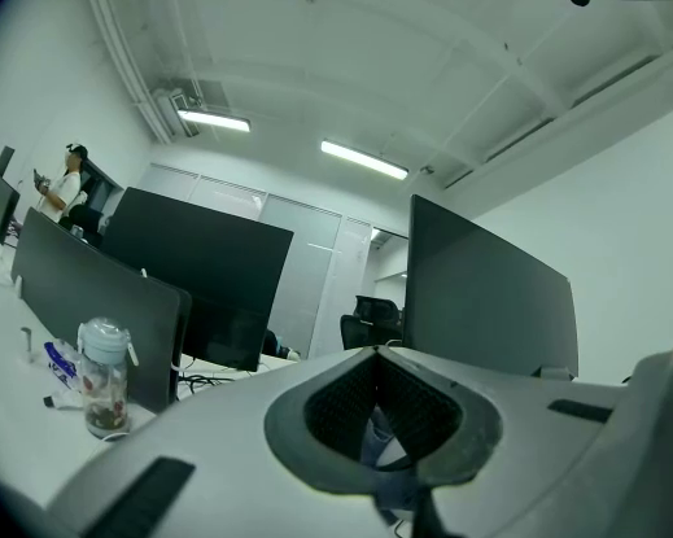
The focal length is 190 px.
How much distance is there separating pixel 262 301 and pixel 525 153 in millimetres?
3158

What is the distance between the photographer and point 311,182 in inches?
113.37

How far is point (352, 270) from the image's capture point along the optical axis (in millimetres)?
2802

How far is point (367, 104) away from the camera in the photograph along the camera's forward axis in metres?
2.028

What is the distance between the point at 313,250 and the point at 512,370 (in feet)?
8.666

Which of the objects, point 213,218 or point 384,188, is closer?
point 213,218

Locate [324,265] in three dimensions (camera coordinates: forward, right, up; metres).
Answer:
(2.748, -0.164, 0.054)

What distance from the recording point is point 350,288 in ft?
9.057

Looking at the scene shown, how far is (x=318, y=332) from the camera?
2.620 meters

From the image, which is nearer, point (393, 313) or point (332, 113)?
point (393, 313)

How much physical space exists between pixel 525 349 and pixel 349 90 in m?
2.981

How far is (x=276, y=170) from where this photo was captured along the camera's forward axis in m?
2.813

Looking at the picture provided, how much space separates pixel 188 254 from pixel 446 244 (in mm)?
581

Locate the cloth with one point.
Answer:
(377, 432)

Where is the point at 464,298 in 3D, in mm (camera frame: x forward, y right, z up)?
(213, 159, -41)

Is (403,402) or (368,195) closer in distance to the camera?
(403,402)

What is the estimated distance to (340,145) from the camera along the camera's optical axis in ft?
6.826

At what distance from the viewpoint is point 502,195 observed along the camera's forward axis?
73.79 inches
